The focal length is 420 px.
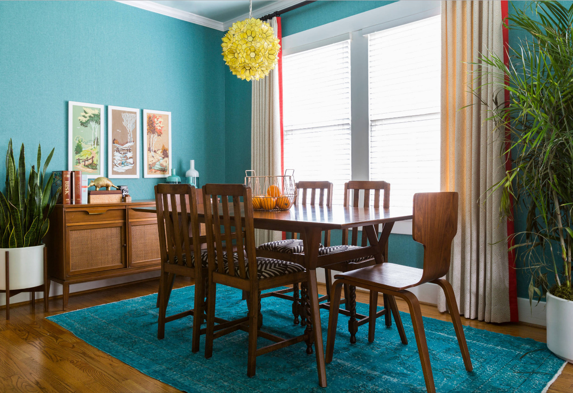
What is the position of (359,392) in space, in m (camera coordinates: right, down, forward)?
(0.34, 0.92, 1.99)

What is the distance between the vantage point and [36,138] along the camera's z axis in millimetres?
3678

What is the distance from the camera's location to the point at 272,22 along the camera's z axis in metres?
4.57

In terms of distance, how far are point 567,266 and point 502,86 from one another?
1.26m

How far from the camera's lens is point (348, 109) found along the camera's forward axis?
13.4 ft

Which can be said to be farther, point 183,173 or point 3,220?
point 183,173

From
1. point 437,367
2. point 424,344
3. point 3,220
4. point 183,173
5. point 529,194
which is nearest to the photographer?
point 424,344

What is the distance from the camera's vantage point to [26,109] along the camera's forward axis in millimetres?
3623

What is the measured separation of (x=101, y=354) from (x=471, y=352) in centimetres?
214

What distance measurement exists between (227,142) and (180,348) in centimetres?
315

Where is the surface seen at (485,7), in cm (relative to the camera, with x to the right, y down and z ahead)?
(141, -134, 300)

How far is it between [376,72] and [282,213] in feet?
6.44

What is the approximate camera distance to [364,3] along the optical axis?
3885 millimetres

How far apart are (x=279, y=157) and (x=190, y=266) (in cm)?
221

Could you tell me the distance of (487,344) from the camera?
2.56 m

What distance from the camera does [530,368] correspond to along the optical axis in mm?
2232

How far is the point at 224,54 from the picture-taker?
2.75 meters

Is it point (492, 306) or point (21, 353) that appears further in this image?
point (492, 306)

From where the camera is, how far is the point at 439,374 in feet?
7.09

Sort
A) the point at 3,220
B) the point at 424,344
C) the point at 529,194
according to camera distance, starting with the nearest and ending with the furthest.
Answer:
the point at 424,344, the point at 529,194, the point at 3,220

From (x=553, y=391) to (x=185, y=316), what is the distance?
2150mm

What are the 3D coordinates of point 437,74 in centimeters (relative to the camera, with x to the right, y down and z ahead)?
(122, -100, 345)

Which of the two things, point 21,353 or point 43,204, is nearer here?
point 21,353
